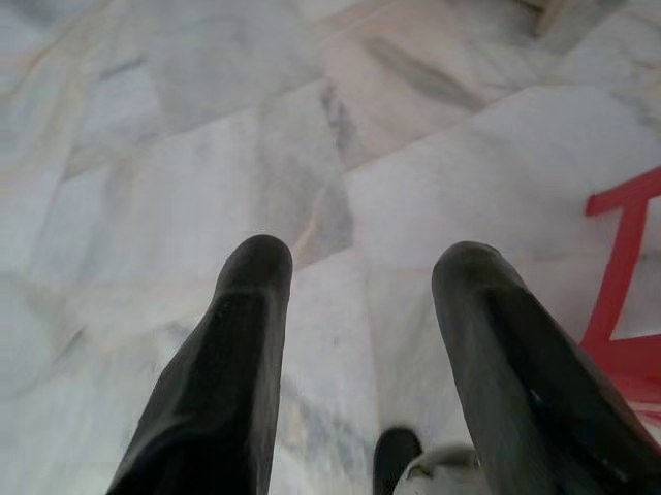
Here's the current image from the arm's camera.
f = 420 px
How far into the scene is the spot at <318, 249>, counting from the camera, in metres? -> 0.698 metres.
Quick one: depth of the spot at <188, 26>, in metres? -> 0.855 metres.
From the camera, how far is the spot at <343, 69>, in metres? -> 0.803 metres.
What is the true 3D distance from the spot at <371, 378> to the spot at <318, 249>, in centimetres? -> 22.2 centimetres.
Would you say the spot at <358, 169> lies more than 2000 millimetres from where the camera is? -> No.
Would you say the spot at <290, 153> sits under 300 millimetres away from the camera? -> No.
